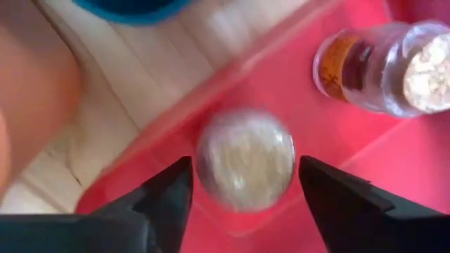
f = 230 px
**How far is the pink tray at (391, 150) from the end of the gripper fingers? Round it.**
12 centimeters

